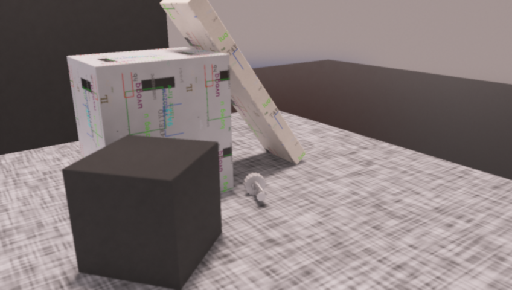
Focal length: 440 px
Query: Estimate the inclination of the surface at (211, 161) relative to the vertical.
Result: Approximately 0 deg
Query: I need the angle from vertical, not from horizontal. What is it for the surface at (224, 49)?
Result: Approximately 0 deg
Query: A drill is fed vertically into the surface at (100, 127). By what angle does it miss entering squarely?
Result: Approximately 89 deg
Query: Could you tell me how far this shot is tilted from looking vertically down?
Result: Approximately 72 deg
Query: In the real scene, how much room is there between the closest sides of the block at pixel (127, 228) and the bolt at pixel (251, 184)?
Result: Approximately 3.7 centimetres
